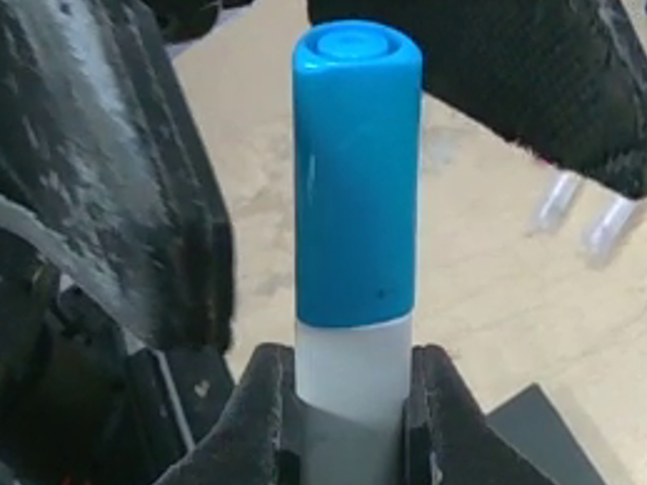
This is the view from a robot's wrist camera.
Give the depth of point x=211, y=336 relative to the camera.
3.6 in
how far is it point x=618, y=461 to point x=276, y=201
10.0 in
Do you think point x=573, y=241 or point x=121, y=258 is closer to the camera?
point x=121, y=258
